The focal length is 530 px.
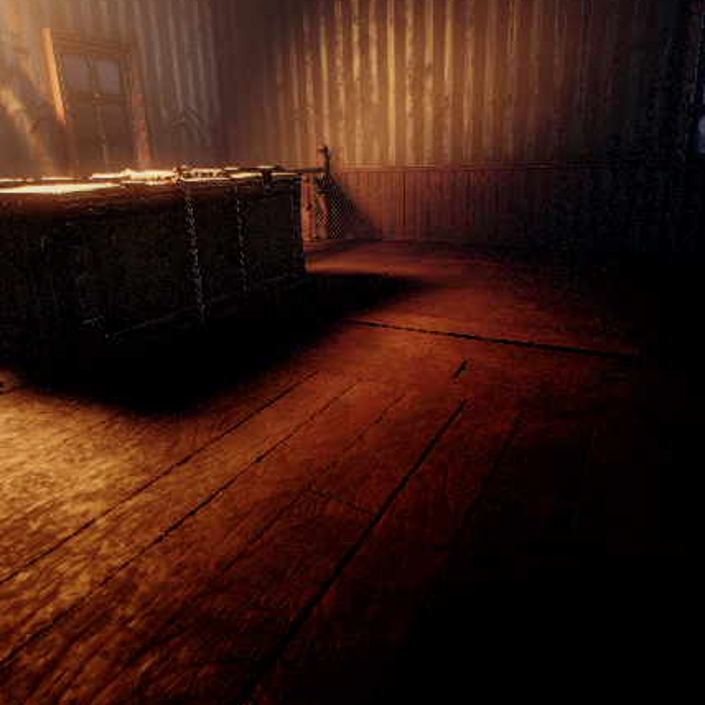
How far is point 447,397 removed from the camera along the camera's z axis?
2279 mm

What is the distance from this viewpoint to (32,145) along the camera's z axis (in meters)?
4.90

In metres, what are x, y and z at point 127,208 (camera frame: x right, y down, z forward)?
(-1.21, -0.78, 2.75)

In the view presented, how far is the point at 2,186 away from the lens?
2.82 metres

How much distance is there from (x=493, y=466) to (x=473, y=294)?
2.26 m

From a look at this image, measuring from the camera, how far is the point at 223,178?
11.0 feet

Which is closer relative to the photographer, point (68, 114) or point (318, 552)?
point (318, 552)

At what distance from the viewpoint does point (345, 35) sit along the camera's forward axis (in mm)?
5816

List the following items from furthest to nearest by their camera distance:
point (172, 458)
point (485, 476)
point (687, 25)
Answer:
1. point (687, 25)
2. point (172, 458)
3. point (485, 476)

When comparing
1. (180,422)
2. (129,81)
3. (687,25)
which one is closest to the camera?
(180,422)

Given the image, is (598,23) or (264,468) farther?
(598,23)

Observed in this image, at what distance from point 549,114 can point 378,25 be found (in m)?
2.17

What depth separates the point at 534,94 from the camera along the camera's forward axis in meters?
5.13

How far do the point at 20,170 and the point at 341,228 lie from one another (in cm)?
353

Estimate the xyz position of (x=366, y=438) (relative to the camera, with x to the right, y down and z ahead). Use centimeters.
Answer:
(5, 31, 198)

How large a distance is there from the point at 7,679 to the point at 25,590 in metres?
0.25

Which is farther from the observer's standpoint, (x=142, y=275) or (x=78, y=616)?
(x=142, y=275)

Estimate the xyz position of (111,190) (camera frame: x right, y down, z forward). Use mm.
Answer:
(-1249, -844, 2638)

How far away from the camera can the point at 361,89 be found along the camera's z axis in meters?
5.95

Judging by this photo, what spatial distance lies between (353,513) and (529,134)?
493cm

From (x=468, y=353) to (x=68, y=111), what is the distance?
15.9 feet

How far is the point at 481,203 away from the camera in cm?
571

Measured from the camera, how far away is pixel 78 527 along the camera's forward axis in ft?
5.13
